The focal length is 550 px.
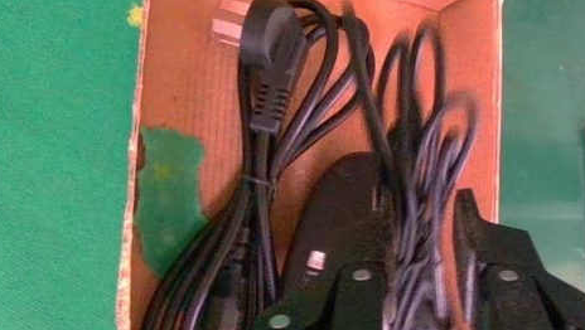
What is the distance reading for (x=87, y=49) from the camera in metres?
0.269

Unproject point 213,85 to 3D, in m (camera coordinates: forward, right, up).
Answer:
(0.291, -0.038, 0.040)

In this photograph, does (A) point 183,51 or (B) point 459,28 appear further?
(B) point 459,28

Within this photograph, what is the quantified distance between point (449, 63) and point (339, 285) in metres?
0.276

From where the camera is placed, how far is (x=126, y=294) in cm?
21.4

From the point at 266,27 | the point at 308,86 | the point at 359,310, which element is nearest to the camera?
the point at 359,310

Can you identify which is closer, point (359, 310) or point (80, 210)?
point (359, 310)

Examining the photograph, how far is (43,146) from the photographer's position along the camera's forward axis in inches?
10.16

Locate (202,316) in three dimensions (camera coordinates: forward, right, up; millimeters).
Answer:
(264, -41, -71)

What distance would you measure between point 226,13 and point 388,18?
107 millimetres

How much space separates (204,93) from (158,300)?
0.102 meters

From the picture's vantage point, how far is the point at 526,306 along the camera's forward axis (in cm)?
9.2

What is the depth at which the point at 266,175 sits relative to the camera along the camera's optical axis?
0.276 meters

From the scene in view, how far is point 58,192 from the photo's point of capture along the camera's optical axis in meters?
0.258

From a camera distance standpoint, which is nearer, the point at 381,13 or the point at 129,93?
the point at 129,93

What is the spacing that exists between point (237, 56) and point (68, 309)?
5.65 inches

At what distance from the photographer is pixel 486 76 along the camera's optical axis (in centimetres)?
32.7

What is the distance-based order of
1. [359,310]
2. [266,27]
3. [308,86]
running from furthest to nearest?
[308,86] → [266,27] → [359,310]

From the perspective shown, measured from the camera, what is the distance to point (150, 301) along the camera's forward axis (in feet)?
0.861

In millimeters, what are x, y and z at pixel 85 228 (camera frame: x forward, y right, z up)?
(260, -90, -29)

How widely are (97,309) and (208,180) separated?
0.076 metres

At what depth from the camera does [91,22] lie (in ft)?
0.891

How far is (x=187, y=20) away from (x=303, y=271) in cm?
13.7
